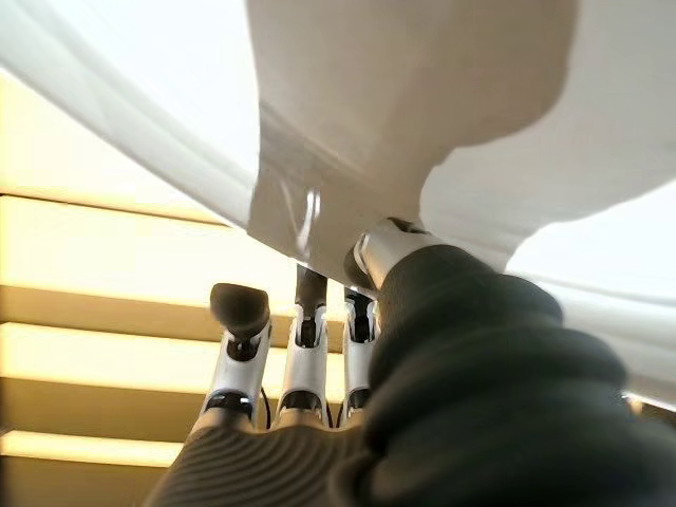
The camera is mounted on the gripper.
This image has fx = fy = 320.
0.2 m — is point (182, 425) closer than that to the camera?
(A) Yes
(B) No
B
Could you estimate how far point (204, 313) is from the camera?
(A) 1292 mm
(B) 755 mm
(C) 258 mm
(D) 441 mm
D
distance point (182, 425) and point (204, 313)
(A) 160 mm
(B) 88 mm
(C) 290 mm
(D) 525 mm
A
